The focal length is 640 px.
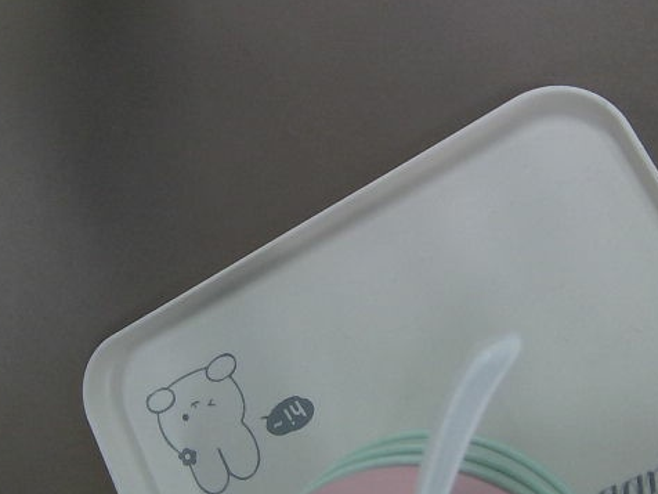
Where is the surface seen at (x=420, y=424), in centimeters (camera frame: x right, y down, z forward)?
(4.3, 8.3, 29.8)

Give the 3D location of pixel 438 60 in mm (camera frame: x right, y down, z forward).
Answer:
(52, -89, 301)

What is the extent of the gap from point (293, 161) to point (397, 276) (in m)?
0.080

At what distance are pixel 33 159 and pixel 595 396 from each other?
0.331 meters

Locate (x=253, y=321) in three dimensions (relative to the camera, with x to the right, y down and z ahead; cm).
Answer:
(-3.9, 3.8, 33.0)

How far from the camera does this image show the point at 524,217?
28.4 centimetres

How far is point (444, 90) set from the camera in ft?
0.984

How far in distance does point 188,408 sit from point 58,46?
0.732 ft

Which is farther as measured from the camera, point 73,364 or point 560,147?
point 73,364

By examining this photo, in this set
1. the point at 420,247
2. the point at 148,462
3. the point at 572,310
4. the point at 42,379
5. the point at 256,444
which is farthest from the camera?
the point at 42,379

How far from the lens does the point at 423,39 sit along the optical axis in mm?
304

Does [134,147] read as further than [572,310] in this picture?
Yes

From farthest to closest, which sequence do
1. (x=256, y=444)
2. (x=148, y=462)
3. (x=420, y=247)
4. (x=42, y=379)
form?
(x=42, y=379), (x=148, y=462), (x=256, y=444), (x=420, y=247)

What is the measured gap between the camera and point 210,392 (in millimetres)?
338

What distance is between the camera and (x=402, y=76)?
30.7cm

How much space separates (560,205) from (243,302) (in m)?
0.163

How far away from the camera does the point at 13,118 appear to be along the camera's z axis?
0.392 m

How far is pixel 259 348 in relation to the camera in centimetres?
32.8

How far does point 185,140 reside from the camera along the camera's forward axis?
13.73 inches

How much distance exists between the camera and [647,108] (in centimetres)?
26.9

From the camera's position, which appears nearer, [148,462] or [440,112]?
[440,112]

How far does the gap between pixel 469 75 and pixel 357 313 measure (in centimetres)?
12.4

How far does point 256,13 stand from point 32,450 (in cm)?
27.9
